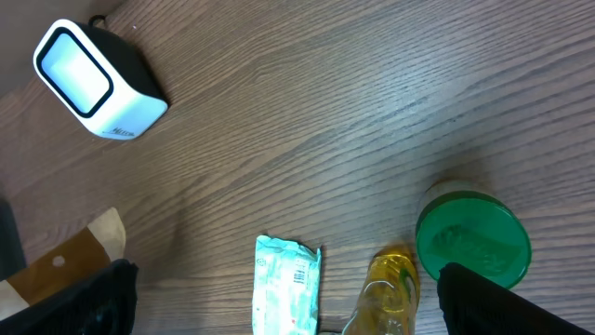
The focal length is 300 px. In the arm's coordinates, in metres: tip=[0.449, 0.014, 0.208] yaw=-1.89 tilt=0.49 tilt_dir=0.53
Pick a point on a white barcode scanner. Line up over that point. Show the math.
White barcode scanner: pixel (91, 69)
Where the gripper would land: (377, 180)
Error right in the image: about -0.300 m
Error up in the image: about 0.111 m
Image right, in the arm's axes = (cos(yaw), sin(yaw)) = (cos(-1.89), sin(-1.89)) = (-0.314, -0.949)
Image up, in the arm's axes = (-sin(yaw), cos(yaw)) = (0.949, -0.314)
Move = error right * image right + error up * image up = -0.300 * (-0.314, -0.949) + 0.111 * (0.949, -0.314) = (0.200, 0.250) m
New position = tip + move = (0.449, 0.014) + (0.200, 0.250) = (0.649, 0.264) m
Length of the move = sqrt(0.200^2 + 0.250^2) = 0.320 m
Lined up before moving (within 0.02 m)? 0.320 >= 0.02, so no
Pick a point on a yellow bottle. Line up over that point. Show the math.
Yellow bottle: pixel (383, 316)
Where the gripper would land: (377, 180)
Error right in the image: about 0.018 m
Error up in the image: about -0.081 m
Image right, in the arm's axes = (cos(yaw), sin(yaw)) = (cos(-1.89), sin(-1.89)) = (-0.314, -0.949)
Image up, in the arm's axes = (-sin(yaw), cos(yaw)) = (0.949, -0.314)
Move = error right * image right + error up * image up = 0.018 * (-0.314, -0.949) + (-0.081) * (0.949, -0.314) = (-0.083, 0.008) m
New position = tip + move = (0.449, 0.014) + (-0.083, 0.008) = (0.366, 0.022) m
Length of the move = sqrt((-0.083)^2 + 0.008^2) = 0.083 m
Lined up before moving (within 0.02 m)? 0.083 >= 0.02, so no
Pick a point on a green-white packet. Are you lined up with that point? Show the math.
Green-white packet: pixel (288, 264)
Where the gripper would land: (377, 180)
Error right in the image: about -0.084 m
Error up in the image: about -0.092 m
Image right, in the arm's axes = (cos(yaw), sin(yaw)) = (cos(-1.89), sin(-1.89)) = (-0.314, -0.949)
Image up, in the arm's axes = (-sin(yaw), cos(yaw)) = (0.949, -0.314)
Move = error right * image right + error up * image up = -0.084 * (-0.314, -0.949) + (-0.092) * (0.949, -0.314) = (-0.061, 0.109) m
New position = tip + move = (0.449, 0.014) + (-0.061, 0.109) = (0.388, 0.123) m
Length of the move = sqrt((-0.061)^2 + 0.109^2) = 0.125 m
Lined up (within 0.02 m)? 0.125 >= 0.02, so no
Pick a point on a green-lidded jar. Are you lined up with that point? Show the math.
Green-lidded jar: pixel (469, 231)
Where the gripper would land: (377, 180)
Error right in the image: about 0.068 m
Error up in the image: about -0.017 m
Image right, in the arm's axes = (cos(yaw), sin(yaw)) = (cos(-1.89), sin(-1.89)) = (-0.314, -0.949)
Image up, in the arm's axes = (-sin(yaw), cos(yaw)) = (0.949, -0.314)
Move = error right * image right + error up * image up = 0.068 * (-0.314, -0.949) + (-0.017) * (0.949, -0.314) = (-0.037, -0.059) m
New position = tip + move = (0.449, 0.014) + (-0.037, -0.059) = (0.412, -0.045) m
Length of the move = sqrt((-0.037)^2 + (-0.059)^2) = 0.070 m
Lined up (within 0.02 m)? 0.070 >= 0.02, so no
